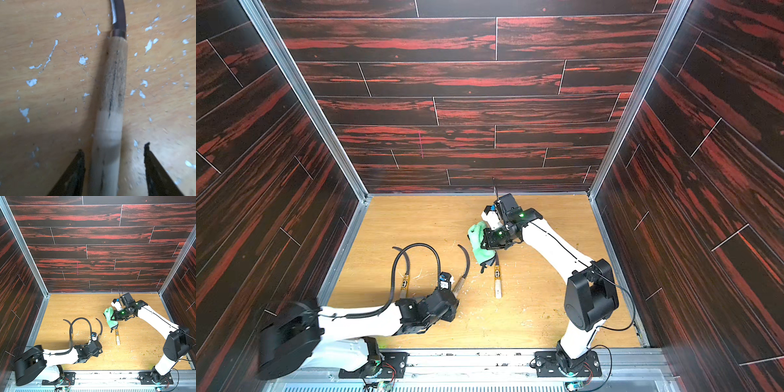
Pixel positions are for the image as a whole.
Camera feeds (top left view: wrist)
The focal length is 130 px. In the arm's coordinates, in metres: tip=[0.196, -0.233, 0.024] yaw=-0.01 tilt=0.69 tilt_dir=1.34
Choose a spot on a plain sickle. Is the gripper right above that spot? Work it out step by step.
Plain sickle: at (113, 81)
Going straight down, the gripper lands at: (112, 157)
Error right in the picture ≈ 0.001 m
Error up in the picture ≈ 0.056 m
Picture right, in the arm's axes = (cos(yaw), sin(yaw)) = (cos(-0.01), sin(-0.01)) = (1.000, -0.010)
Picture up, in the arm's axes = (-sin(yaw), cos(yaw)) = (0.010, 1.000)
Move = error right × picture right + error up × picture up = 0.001 × (1.000, -0.010) + 0.056 × (0.010, 1.000) = (0.002, 0.056) m
Goal = tip + move = (0.196, -0.233) + (0.002, 0.056) = (0.198, -0.177) m
Distance to move = √(0.002² + 0.056²) = 0.056 m
Lined up (within 0.02 m)? 0.056 ≥ 0.02, so no
